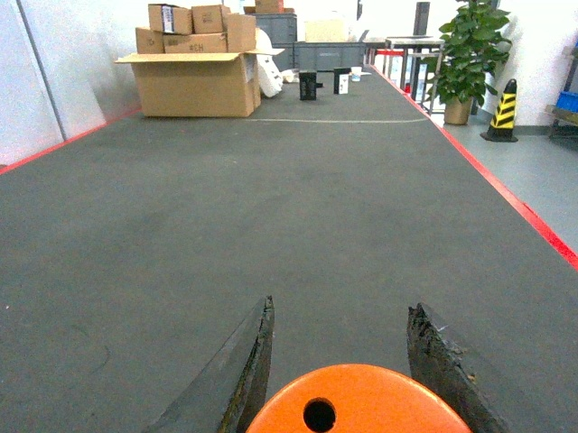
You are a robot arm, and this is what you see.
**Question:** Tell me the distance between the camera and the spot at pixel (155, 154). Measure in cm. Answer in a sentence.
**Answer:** The scene depth at the spot at pixel (155, 154) is 108.5 centimetres.

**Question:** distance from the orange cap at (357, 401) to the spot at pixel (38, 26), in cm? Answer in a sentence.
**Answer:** As the crow flies, the orange cap at (357, 401) to the spot at pixel (38, 26) is 153.2 centimetres.

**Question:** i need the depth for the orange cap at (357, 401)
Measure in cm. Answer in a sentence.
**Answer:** Along the camera's viewing axis, the orange cap at (357, 401) is 6.4 centimetres out.

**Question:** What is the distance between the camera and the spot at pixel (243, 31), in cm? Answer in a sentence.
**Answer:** The estimated depth of the spot at pixel (243, 31) from the camera is 144.1 centimetres.

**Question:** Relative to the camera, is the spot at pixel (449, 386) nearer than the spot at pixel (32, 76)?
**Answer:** yes

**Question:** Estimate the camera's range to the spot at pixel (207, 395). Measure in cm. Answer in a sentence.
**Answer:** In this image, the depth of the spot at pixel (207, 395) is roughly 6.4 centimetres.

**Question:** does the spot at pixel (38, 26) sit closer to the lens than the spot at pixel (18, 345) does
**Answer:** no

